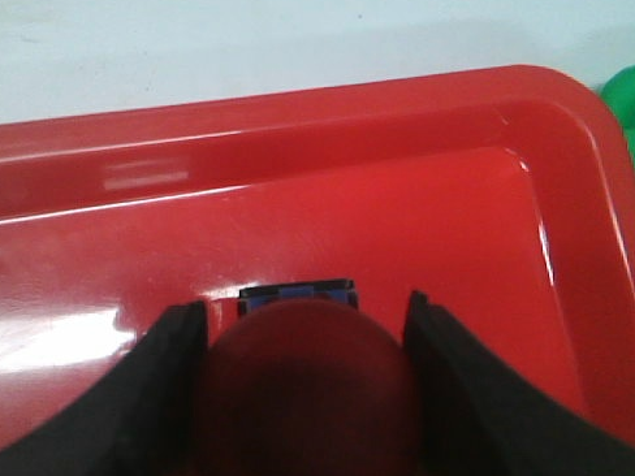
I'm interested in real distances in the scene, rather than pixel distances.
* **Distance (pixel x=402, y=72, pixel x=147, y=212):** 12 cm.
* **larger camera distance pixel x=124, y=9 or pixel x=492, y=438:** Pixel x=124, y=9.
* **pixel x=206, y=177 distance from lens:** 23 cm.
* **pixel x=402, y=72 depth estimate:** 26 cm.
